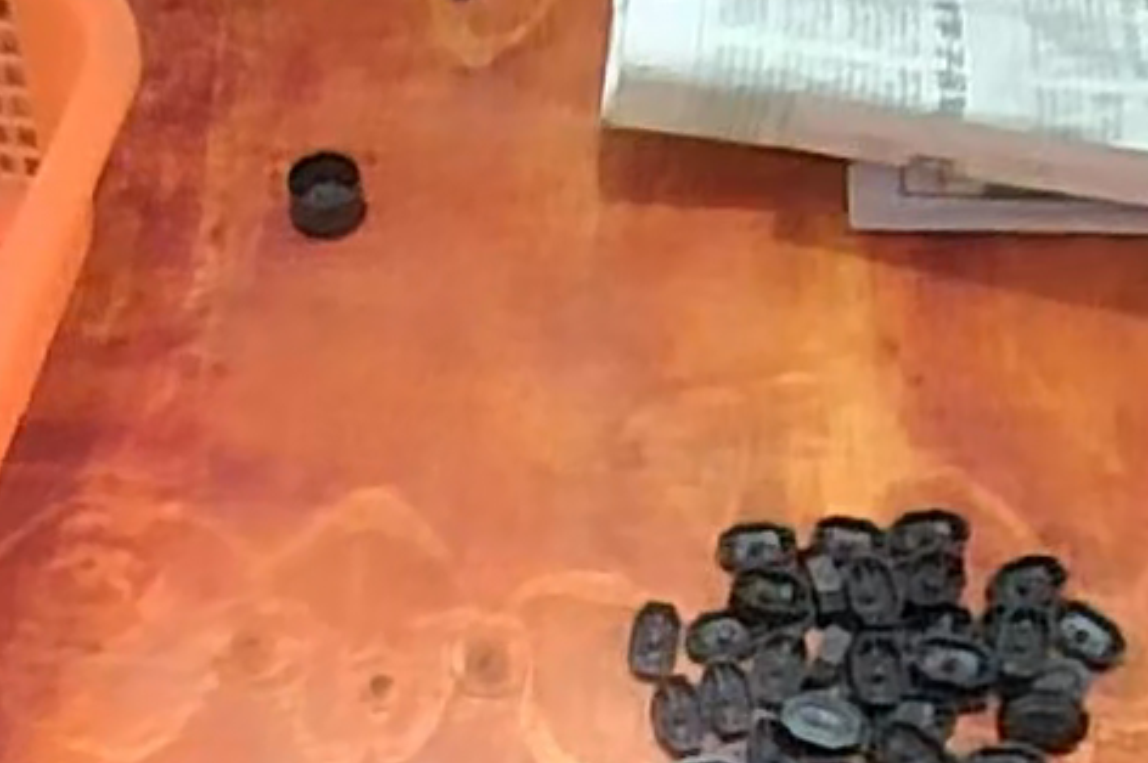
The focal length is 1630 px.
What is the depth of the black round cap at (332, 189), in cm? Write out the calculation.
Endpoints: (327, 149), (327, 241)
Physical span ≈ 3.1 cm
Apparent span = 241 - 149 = 92 px
Depth = focal length · physical span / apparent span = 1630 · 3.1 / 92 = 54.9 cm
